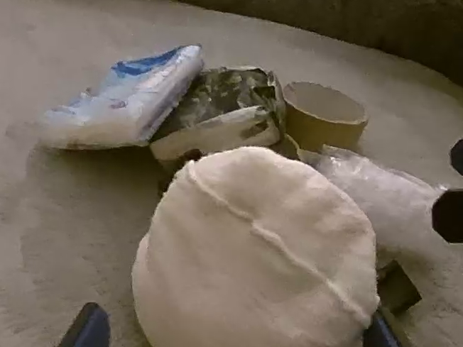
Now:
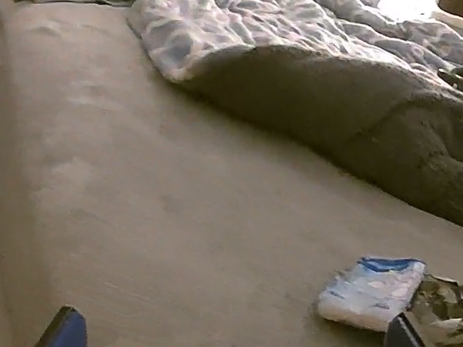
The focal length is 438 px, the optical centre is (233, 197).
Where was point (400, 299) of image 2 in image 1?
[148, 92]
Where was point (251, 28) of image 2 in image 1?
out of view
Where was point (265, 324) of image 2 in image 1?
out of view
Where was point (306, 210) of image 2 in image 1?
[61, 34]
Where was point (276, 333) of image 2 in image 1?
out of view
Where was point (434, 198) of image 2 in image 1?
out of view
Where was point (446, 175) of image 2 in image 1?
out of view
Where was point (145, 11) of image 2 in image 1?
out of view
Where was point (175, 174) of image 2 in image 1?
out of view
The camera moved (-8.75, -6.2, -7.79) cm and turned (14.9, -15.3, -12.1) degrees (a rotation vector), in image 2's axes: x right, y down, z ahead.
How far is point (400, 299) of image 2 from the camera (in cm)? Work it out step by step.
Same point in image 1: (148, 92)
Lens distortion: too large to triangulate
Estimated depth ≈ 25.5 cm
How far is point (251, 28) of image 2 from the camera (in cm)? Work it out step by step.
Same point in image 1: out of view, so can't triangulate
Estimated depth ≈ 89.1 cm
